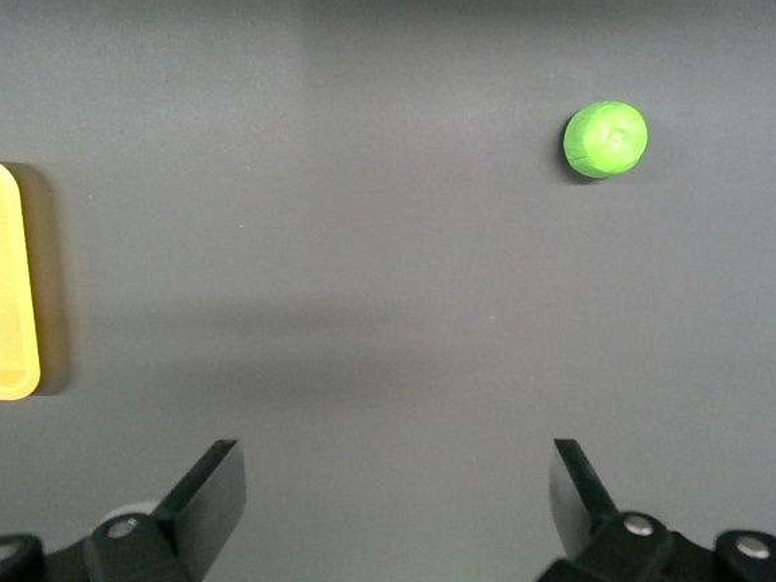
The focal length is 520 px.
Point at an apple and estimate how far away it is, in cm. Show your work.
Location: (606, 139)
Edge pixels: (562, 140), (647, 140)
Apparent size = 647 − 562 = 85 px
Real size ≈ 7.8 cm
Depth = focal length × real size ÷ apparent size = 520 × 7.8 ÷ 85 = 47.7 cm
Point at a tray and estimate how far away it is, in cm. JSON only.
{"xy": [11, 284], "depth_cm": 57.2}
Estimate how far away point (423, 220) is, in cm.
55.5
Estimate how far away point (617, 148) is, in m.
0.476
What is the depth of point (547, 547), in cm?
63.6
